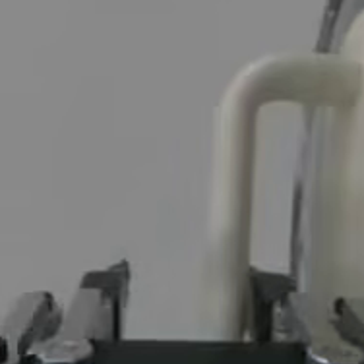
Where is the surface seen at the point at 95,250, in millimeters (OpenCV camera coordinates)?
(-72, 56, 535)

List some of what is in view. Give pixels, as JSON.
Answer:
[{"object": "handle", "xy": [237, 202]}]

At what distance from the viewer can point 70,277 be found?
0.532m

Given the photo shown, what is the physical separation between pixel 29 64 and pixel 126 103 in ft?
0.293

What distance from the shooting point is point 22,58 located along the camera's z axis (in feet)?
1.752

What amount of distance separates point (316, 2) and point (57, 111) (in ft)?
0.797

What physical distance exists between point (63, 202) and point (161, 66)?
0.142 meters

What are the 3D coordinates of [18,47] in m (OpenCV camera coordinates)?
(-0.141, -0.115, 0.534)

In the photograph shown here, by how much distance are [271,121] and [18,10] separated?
24.1 centimetres

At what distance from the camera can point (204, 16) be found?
0.542 metres

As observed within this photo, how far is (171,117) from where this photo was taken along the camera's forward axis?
1.783 ft

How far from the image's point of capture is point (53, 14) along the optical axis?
1.758 ft

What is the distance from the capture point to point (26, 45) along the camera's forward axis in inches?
21.04

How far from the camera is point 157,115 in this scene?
0.543 metres

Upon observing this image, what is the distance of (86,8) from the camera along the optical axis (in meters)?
0.538
